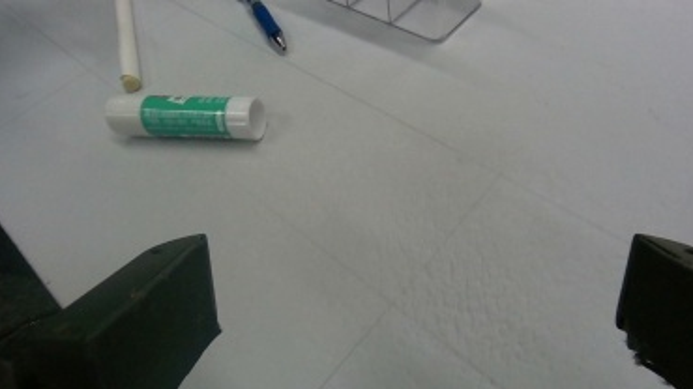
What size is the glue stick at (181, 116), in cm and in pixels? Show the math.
Actual size ≈ 9.9 cm
Endpoints: (105, 114), (264, 119)
Size in the image = √((264 - 105)² + (119 - 114)²) = 159 px
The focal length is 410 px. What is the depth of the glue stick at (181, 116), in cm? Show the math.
Depth = focal length × actual size / size in the image = 410 × 9.9 / 159 = 25.5 cm
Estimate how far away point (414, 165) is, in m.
0.231
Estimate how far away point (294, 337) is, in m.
0.189
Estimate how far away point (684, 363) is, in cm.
7.4
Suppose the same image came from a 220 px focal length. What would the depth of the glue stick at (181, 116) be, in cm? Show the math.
Depth = focal length × actual size / size in the image = 220 × 9.9 / 159 = 13.7 cm
